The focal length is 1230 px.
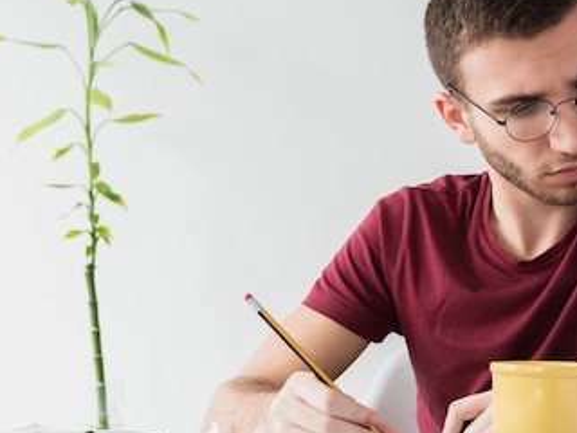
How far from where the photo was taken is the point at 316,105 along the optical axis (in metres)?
3.12

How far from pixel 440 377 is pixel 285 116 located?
4.43 ft

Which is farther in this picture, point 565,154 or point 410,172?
point 410,172

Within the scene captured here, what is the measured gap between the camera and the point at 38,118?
3422mm

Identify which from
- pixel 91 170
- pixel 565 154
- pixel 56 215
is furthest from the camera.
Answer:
pixel 56 215

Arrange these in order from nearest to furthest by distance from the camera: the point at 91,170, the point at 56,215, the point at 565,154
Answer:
the point at 565,154 < the point at 91,170 < the point at 56,215

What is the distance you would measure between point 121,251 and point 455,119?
148 centimetres

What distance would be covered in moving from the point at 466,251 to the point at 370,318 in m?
0.20

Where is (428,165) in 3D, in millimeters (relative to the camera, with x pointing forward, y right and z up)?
(3013, 343, 126)

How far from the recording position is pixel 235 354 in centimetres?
321

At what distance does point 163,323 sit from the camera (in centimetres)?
326

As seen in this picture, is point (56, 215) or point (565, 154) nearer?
point (565, 154)

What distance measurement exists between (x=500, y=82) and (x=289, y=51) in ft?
4.67

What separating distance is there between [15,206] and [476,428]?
2.35m

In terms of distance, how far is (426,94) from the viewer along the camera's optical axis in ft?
9.89

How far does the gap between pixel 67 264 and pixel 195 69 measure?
635 mm

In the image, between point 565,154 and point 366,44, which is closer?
point 565,154

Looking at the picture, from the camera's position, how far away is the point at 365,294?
6.61 ft

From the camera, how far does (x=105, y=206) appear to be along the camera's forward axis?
10.8ft

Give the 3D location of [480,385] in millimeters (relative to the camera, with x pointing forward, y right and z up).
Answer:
(1906, 300, -263)

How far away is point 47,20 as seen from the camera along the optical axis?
3413 mm

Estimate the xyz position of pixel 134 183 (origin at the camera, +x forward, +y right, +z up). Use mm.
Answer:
(3288, -405, 88)

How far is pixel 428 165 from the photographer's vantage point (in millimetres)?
3013
